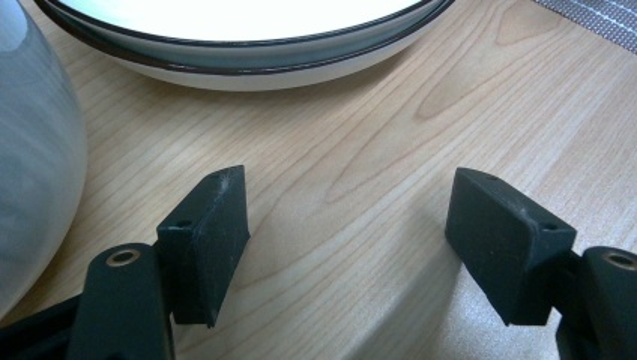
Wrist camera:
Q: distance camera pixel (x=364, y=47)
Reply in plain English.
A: Pixel (x=364, y=47) appears at a camera distance of 9.8 cm.
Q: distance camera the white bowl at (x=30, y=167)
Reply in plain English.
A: The white bowl at (x=30, y=167) appears at a camera distance of 6.2 cm.
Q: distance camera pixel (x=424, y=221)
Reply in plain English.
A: Pixel (x=424, y=221) appears at a camera distance of 10.7 cm.
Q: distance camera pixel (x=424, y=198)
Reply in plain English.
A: Pixel (x=424, y=198) appears at a camera distance of 11.0 cm.
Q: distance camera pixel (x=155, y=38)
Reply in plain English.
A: Pixel (x=155, y=38) appears at a camera distance of 8.8 cm.
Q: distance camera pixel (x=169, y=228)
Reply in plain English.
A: Pixel (x=169, y=228) appears at a camera distance of 6.3 cm.
